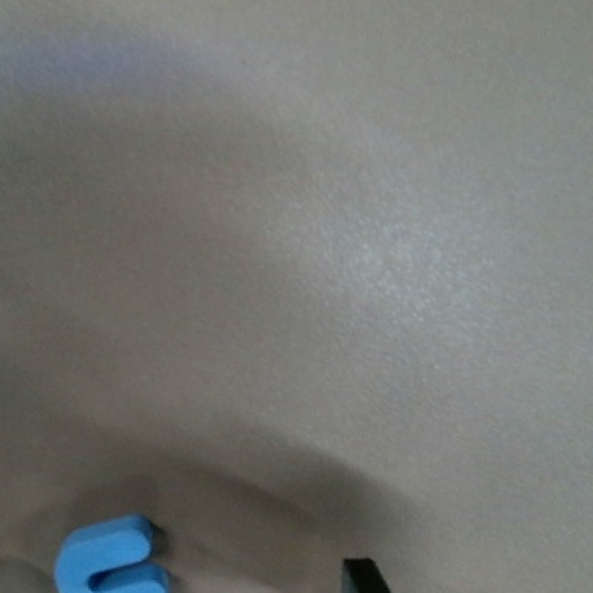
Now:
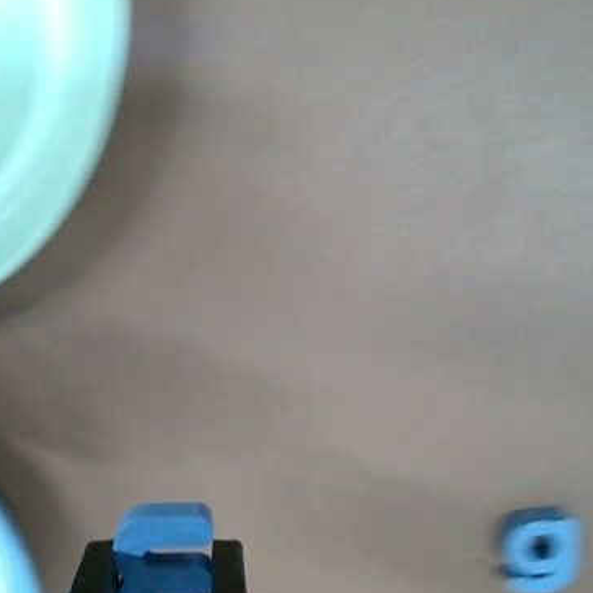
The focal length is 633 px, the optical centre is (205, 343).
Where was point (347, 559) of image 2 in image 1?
out of view
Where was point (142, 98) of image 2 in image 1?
out of view
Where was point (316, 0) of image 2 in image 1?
out of view
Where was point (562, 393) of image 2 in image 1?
out of view
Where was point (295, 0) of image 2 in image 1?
out of view
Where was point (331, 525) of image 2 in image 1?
out of view
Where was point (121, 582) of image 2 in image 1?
on the gripper
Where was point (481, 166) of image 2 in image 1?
out of view
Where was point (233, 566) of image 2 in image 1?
on the gripper
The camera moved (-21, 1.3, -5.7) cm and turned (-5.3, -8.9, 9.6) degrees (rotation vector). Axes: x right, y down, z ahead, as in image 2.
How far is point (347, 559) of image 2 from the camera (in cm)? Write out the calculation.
Match in image 1: out of view, so can't triangulate
Depth ≈ 25.0 cm
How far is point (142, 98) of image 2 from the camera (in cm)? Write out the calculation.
Match in image 1: out of view, so can't triangulate
Depth ≈ 20.7 cm
